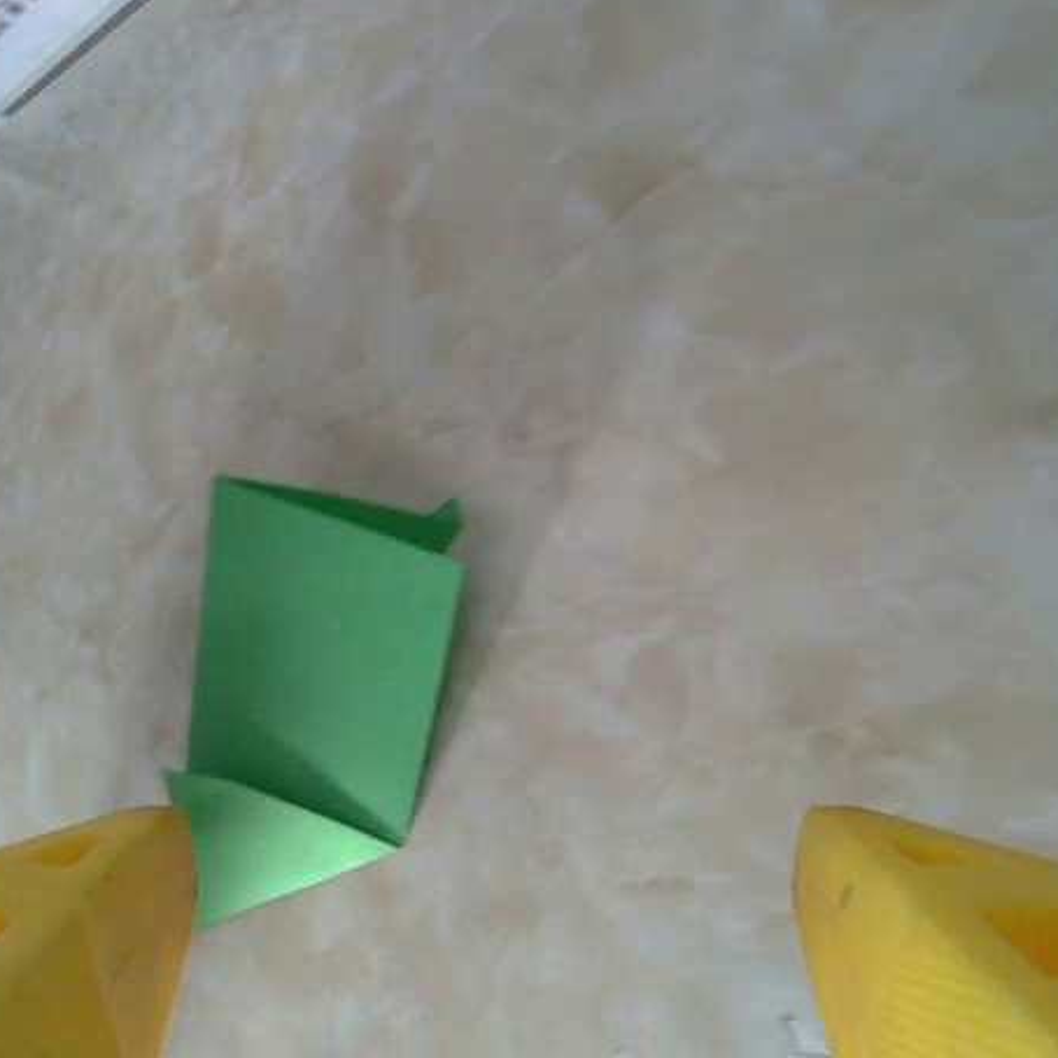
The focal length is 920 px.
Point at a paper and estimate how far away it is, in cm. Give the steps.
Location: (332, 593)
Edges: (195, 694), (430, 731)
Apparent size = sqrt((430 - 195)^2 + (731 - 694)^2) = 238 px
True size: about 8.1 cm
Depth = focal length * true size / apparent size = 920 * 8.1 / 238 = 31.3 cm
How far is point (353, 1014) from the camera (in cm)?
30.3
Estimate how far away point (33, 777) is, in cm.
48.0
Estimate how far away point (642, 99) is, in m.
0.295
